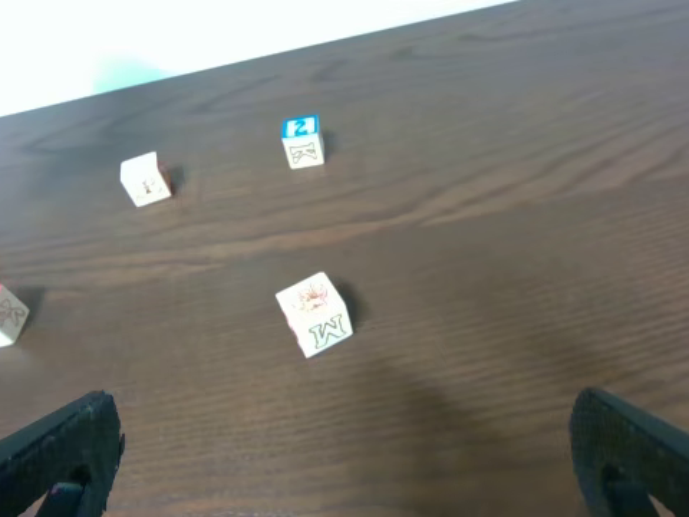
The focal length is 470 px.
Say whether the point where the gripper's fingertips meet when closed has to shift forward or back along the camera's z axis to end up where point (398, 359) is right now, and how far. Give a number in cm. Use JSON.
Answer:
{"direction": "forward", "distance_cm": 15.8}

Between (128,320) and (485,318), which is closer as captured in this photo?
(485,318)

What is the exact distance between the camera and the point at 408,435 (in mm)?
224

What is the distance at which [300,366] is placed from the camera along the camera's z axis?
0.259 m

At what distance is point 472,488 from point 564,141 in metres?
0.270

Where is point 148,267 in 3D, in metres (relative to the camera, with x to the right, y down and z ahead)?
(-0.142, 0.007, 0.335)

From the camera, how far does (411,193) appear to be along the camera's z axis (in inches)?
13.55

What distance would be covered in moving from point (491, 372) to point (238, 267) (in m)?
0.177

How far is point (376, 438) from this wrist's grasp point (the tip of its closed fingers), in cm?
14.2

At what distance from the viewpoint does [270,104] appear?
473mm

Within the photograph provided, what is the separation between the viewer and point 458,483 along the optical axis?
0.207 m

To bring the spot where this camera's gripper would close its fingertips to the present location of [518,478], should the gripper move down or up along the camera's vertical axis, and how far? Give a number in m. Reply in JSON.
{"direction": "down", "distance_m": 0.062}

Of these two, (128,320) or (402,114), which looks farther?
(402,114)

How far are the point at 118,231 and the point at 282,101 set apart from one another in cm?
21.0

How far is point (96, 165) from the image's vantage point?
44.5 cm

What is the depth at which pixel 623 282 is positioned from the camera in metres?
0.264

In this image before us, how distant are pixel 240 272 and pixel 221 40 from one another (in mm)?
369

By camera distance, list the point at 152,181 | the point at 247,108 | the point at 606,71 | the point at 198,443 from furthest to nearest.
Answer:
the point at 247,108
the point at 606,71
the point at 152,181
the point at 198,443

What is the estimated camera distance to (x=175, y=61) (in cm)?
56.6

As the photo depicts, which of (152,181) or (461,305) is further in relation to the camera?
(152,181)

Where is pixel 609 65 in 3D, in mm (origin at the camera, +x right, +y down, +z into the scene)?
(240, -175, 421)

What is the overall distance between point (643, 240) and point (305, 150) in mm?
245

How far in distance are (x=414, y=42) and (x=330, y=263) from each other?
1.098 ft

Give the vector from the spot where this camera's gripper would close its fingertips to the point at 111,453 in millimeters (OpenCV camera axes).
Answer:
(-47, 6, 1)

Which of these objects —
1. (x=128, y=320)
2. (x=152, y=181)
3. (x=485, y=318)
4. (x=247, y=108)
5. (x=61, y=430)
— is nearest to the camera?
(x=61, y=430)

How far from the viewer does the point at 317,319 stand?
249 millimetres

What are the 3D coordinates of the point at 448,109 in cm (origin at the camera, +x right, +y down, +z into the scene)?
(9.2, -13.2, 41.4)
